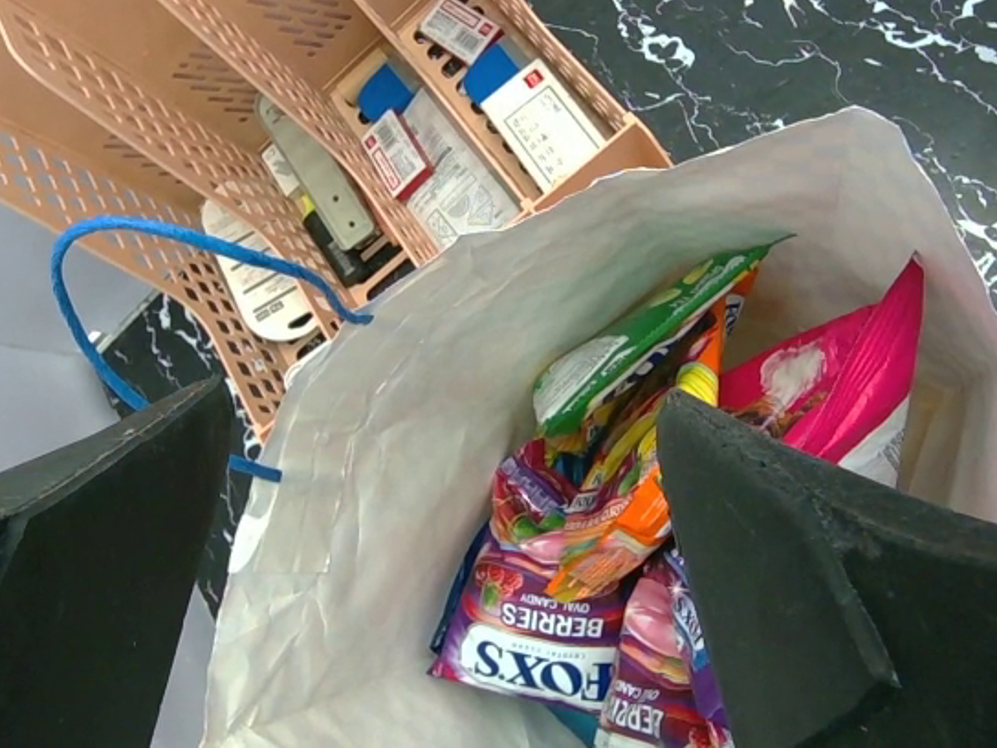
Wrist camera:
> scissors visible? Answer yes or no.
no
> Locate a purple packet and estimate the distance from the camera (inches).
(563,627), 14 in
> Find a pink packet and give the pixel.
(847,373)
